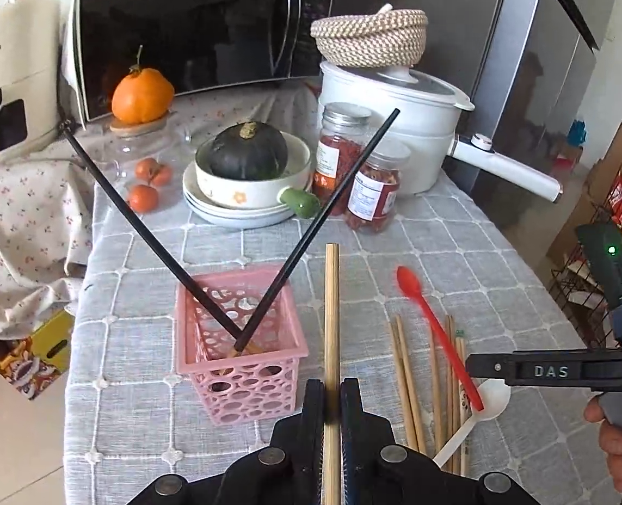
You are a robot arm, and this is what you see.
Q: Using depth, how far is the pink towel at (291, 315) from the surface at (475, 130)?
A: Not in this picture.
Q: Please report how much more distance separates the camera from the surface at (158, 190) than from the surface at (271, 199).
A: 7cm.
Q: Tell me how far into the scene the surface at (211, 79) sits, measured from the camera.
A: 52cm.
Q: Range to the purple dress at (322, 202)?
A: Not in view.
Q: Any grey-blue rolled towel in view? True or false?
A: False.
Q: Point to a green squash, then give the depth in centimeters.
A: (248, 152), 38cm
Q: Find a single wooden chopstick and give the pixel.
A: (332, 313)
